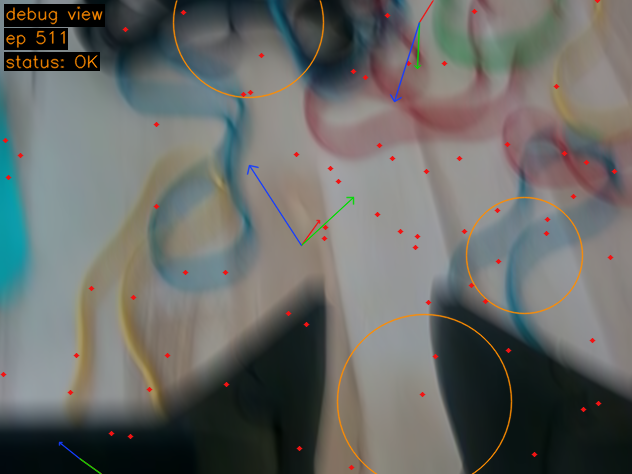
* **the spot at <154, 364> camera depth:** 19.5 cm.
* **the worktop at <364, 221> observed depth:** 20.2 cm.
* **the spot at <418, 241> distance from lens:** 19.6 cm.
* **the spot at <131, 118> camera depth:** 23.5 cm.
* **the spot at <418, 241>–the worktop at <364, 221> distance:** 2.3 cm.
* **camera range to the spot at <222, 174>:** 21.8 cm.
